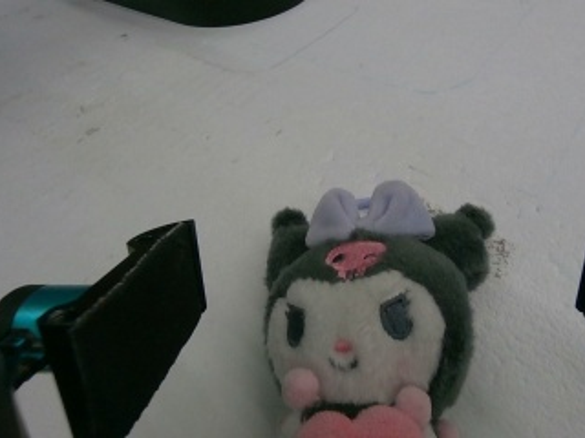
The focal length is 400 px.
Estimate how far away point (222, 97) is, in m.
0.272
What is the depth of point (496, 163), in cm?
20.9
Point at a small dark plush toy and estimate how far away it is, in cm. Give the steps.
Pixel: (375, 269)
Edge pixels: (267, 309), (470, 309)
Size in pixels = 470 − 267 = 203 px
True size ≈ 5.8 cm
Depth = focal length × true size / size in pixels = 400 × 5.8 / 203 = 11.4 cm
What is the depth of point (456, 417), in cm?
13.4
